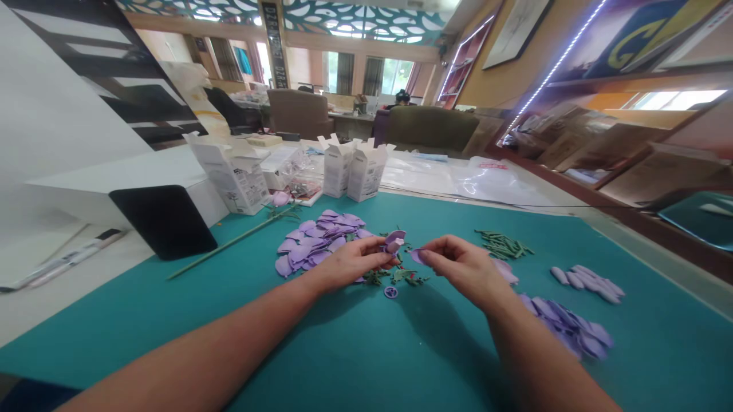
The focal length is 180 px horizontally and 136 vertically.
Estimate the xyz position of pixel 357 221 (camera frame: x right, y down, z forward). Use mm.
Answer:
(-19, 49, 455)

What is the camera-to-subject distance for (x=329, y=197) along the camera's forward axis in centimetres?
57.5

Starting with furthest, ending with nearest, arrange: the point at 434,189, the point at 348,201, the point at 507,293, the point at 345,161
the point at 434,189 > the point at 348,201 > the point at 345,161 > the point at 507,293

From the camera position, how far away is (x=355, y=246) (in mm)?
255

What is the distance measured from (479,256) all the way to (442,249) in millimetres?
56

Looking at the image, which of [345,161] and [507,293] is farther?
[345,161]

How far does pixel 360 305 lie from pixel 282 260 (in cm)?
17.2

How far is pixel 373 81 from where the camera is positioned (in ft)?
17.08

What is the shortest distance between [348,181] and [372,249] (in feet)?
1.05

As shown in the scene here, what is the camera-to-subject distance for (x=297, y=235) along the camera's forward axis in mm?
404

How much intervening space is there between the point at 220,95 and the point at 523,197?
3424 millimetres

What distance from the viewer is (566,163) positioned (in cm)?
80.8

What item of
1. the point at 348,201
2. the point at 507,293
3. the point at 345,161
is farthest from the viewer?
the point at 348,201

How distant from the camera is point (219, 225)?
414mm

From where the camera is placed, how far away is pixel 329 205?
53.9 cm

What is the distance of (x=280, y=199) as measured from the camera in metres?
0.42

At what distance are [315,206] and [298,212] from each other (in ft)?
0.18

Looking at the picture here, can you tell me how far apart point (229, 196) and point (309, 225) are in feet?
0.65

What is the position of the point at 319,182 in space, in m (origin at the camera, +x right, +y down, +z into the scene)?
(-0.153, -0.108, 0.598)

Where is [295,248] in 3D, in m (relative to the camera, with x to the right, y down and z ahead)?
(-0.138, 0.110, 0.357)

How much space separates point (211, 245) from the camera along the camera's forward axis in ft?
1.13
